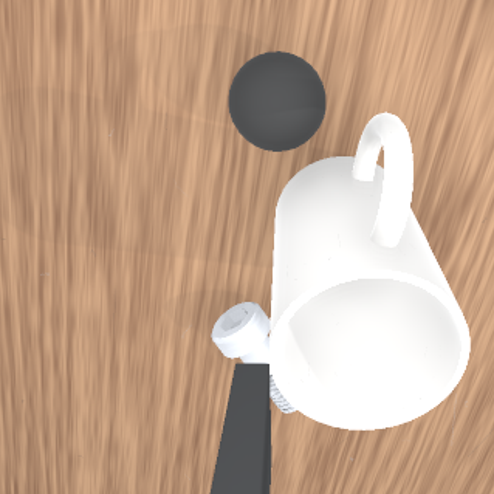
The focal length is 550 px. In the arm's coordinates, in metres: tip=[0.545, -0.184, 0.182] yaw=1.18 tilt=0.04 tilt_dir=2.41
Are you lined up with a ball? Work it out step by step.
Ball: at (277, 101)
Going straight down, the gripper lands at: (333, 111)
Offset right in the image ≈ -0.025 m
Offset up in the image ≈ 0.014 m
Image right, in the arm's axes = (cos(yaw), sin(yaw)) = (cos(1.18), sin(1.18)) = (0.381, 0.925)
Image up, in the arm's axes = (-sin(yaw), cos(yaw)) = (-0.925, 0.381)
Move = offset right * image right + offset up * image up = -0.025 * (0.381, 0.925) + 0.014 * (-0.925, 0.381) = (-0.022, -0.018) m
Target = tip + move = (0.545, -0.184) + (-0.022, -0.018) = (0.523, -0.202) m
Length of the move = sqrt((-0.022)^2 + (-0.018)^2) = 0.028 m
Lined up (within 0.02 m)? 0.028 >= 0.02, so no
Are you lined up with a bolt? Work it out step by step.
Bolt: at (248, 341)
Going straight down, the gripper lands at: (333, 111)
Offset right in the image ≈ -0.042 m
Offset up in the image ≈ -0.114 m
Image right, in the arm's axes = (cos(yaw), sin(yaw)) = (cos(1.18), sin(1.18)) = (0.381, 0.925)
Image up, in the arm's axes = (-sin(yaw), cos(yaw)) = (-0.925, 0.381)
Move = offset right * image right + offset up * image up = -0.042 * (0.381, 0.925) + (-0.114) * (-0.925, 0.381) = (0.089, -0.082) m
Target = tip + move = (0.545, -0.184) + (0.089, -0.082) = (0.634, -0.266) m
Length of the move = sqrt(0.089^2 + (-0.082)^2) = 0.121 m
Lined up (within 0.02 m)? 0.121 >= 0.02, so no
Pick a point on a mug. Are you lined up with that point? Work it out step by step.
Mug: at (361, 324)
Going straight down, the gripper lands at: (333, 111)
Offset right in the image ≈ 0.013 m
Offset up in the image ≈ -0.089 m
Image right, in the arm's axes = (cos(yaw), sin(yaw)) = (cos(1.18), sin(1.18)) = (0.381, 0.925)
Image up, in the arm's axes = (-sin(yaw), cos(yaw)) = (-0.925, 0.381)
Move = offset right * image right + offset up * image up = 0.013 * (0.381, 0.925) + (-0.089) * (-0.925, 0.381) = (0.087, -0.022) m
Target = tip + move = (0.545, -0.184) + (0.087, -0.022) = (0.632, -0.206) m
Length of the move = sqrt(0.087^2 + (-0.022)^2) = 0.090 m
Lined up (within 0.02 m)? 0.090 >= 0.02, so no
